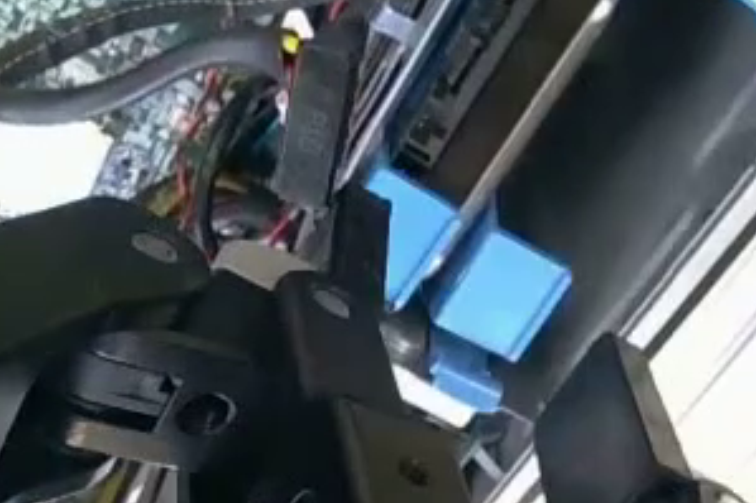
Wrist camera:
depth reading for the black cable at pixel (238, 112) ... 29.2 cm
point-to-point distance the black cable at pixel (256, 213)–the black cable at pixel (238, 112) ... 3.1 cm
